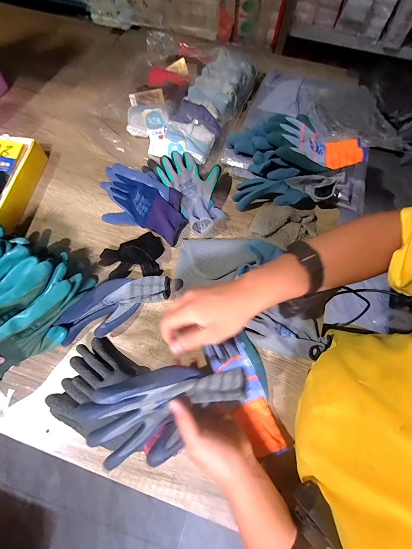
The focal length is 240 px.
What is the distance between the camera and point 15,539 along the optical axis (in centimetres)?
105.8

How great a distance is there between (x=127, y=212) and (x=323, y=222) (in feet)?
1.46

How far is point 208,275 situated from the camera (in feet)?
1.61

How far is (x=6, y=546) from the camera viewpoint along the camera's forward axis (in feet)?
3.42

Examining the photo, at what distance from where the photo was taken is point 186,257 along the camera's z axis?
51.4 cm

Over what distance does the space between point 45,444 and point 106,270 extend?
30.6cm

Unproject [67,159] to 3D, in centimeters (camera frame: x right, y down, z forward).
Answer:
(-35.0, -29.2, 61.7)

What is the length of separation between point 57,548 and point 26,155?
1.59 metres

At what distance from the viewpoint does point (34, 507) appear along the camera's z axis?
1.12 metres

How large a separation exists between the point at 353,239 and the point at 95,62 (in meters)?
0.94

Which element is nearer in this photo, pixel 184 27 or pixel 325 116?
pixel 325 116

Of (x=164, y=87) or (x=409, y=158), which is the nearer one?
(x=164, y=87)

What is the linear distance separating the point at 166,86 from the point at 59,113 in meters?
0.30

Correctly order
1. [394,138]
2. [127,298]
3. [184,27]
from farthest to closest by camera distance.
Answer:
1. [394,138]
2. [184,27]
3. [127,298]

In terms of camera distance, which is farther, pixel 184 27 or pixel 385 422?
pixel 184 27

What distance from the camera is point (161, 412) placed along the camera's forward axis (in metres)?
0.31

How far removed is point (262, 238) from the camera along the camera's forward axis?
0.53m

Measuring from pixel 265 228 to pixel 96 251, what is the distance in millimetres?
368

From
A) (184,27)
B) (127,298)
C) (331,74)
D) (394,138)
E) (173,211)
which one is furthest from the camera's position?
(394,138)

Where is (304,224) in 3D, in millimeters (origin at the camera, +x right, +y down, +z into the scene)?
(222, -112, 549)

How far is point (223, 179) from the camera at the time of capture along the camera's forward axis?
602 mm

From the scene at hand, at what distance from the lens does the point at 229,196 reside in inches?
23.24

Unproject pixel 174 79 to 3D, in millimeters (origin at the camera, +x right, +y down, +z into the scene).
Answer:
(-89, -545, 682)
